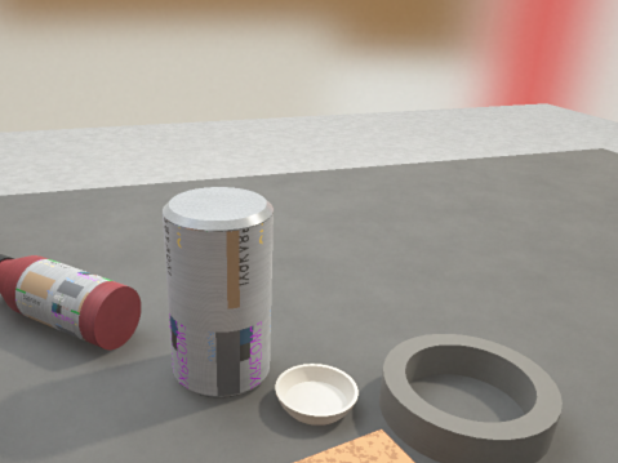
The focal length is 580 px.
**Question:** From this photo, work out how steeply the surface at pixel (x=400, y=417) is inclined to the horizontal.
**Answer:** 90 degrees.

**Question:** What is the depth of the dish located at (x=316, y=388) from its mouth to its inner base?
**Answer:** 0.4 inches.

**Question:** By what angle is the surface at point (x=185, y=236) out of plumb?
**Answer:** 0 degrees.

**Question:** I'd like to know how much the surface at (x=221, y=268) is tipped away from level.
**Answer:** 90 degrees.

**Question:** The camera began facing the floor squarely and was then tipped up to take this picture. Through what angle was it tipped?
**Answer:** 67 degrees.

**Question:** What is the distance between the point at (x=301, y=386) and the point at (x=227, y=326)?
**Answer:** 2.8 inches.

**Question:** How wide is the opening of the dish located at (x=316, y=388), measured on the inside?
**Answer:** 1.9 inches.

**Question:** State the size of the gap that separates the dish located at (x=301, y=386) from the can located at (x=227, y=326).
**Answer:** 0.5 inches.

